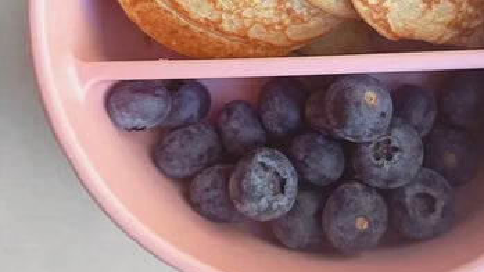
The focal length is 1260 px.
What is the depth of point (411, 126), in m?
0.30
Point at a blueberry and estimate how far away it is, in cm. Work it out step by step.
Pixel: (423, 207)
Edge pixels: (401, 235), (443, 178)
Span in the image = sqrt((443 - 401)**2 + (235 - 178)**2) = 71 px
True span ~ 1.6 cm
Depth = focal length * true span / span in the image = 1260 * 1.6 / 71 = 28.4 cm
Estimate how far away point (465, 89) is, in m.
0.30
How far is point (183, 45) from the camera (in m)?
0.30
